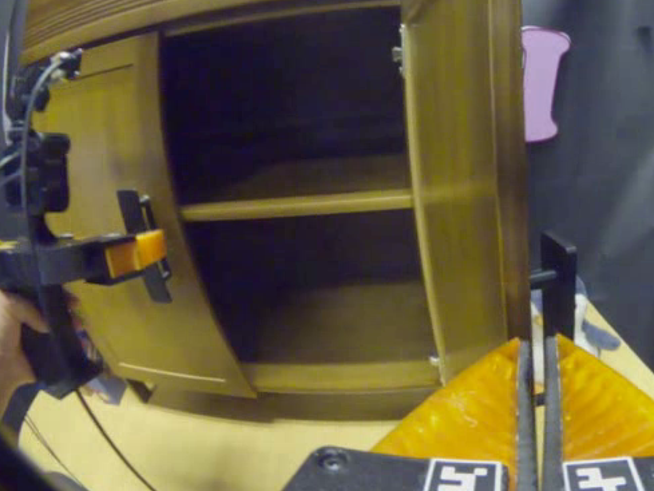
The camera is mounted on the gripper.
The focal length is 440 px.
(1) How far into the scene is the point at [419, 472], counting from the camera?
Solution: 7.4cm
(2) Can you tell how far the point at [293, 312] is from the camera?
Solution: 78.7cm
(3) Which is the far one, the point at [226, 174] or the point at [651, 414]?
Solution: the point at [226, 174]
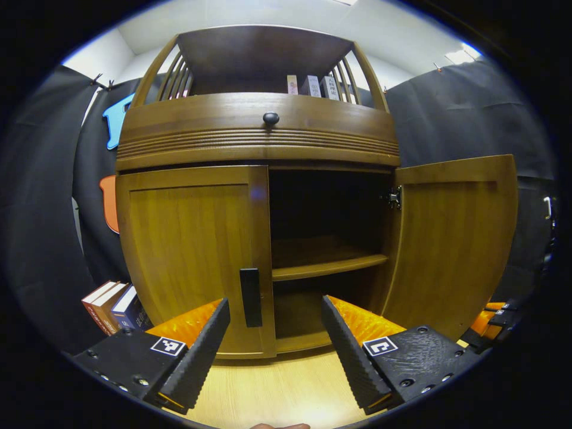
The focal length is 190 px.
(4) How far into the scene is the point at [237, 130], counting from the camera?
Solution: 26.2cm
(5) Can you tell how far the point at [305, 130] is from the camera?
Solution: 28.5cm
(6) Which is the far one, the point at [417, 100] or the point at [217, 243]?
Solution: the point at [417, 100]
